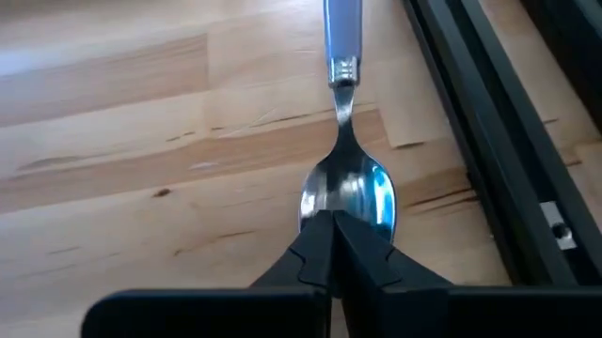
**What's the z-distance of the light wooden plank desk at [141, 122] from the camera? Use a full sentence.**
The light wooden plank desk at [141, 122] sits 144 millimetres from the camera.

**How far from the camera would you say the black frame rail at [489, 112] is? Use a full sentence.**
The picture puts the black frame rail at [489, 112] at a depth of 116 millimetres.

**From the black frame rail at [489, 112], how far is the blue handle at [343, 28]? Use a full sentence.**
The 3D distance between the black frame rail at [489, 112] and the blue handle at [343, 28] comes to 67 millimetres.

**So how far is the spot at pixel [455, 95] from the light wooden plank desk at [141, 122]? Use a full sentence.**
The distance of the spot at pixel [455, 95] from the light wooden plank desk at [141, 122] is about 142 millimetres.

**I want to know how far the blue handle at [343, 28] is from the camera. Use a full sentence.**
The distance between the lens and the blue handle at [343, 28] is 127 millimetres.

